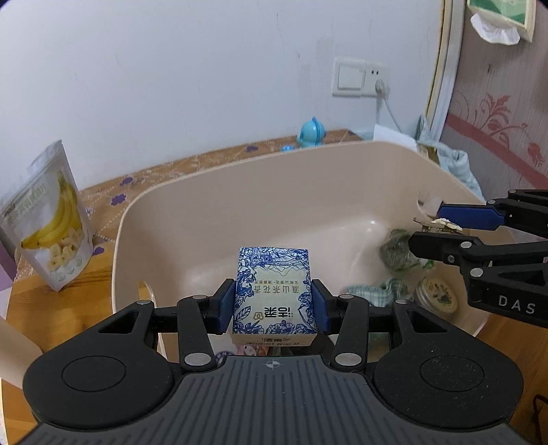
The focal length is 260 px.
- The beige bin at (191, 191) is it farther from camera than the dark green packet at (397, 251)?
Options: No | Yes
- No
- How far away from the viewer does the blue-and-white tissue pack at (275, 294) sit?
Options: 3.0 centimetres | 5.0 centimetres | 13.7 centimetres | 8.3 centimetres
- 13.7 centimetres
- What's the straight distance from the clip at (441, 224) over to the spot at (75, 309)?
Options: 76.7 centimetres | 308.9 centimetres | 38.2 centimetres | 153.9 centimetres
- 38.2 centimetres
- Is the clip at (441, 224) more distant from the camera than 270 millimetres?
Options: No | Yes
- No
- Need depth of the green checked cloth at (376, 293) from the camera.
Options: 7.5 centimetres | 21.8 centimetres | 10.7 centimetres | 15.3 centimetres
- 21.8 centimetres
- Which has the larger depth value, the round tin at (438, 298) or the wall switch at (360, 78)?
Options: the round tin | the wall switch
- the wall switch
